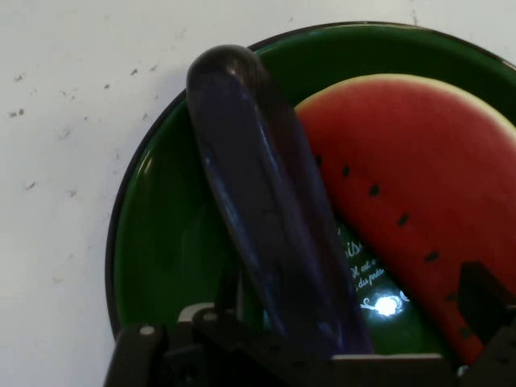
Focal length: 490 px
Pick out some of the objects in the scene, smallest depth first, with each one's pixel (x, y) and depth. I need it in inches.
1. purple eggplant: [266, 183], 7.9 in
2. red watermelon slice: [423, 169], 8.2 in
3. green plate: [169, 247], 9.3 in

